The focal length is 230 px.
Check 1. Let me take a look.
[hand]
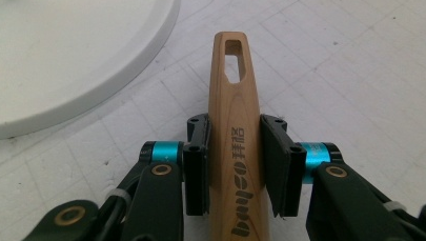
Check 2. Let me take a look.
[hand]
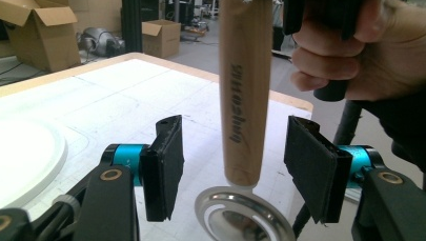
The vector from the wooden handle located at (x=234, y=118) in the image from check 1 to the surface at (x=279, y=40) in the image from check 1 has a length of 0.093 m.
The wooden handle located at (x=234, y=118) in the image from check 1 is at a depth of 0.082 m.
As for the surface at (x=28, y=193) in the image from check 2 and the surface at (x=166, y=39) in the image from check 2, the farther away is the surface at (x=166, y=39) in the image from check 2.
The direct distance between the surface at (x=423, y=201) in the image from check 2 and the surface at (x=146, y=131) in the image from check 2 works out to 0.350 m.
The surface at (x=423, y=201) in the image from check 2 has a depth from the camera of 0.055 m.
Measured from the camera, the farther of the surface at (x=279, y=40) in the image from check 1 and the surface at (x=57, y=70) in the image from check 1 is the surface at (x=279, y=40) in the image from check 1.
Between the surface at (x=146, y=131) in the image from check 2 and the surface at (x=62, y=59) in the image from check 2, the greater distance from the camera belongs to the surface at (x=62, y=59) in the image from check 2.
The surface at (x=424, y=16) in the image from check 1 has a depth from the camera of 0.162 m.
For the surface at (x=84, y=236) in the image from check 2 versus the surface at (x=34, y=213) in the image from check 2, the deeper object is the surface at (x=34, y=213) in the image from check 2.
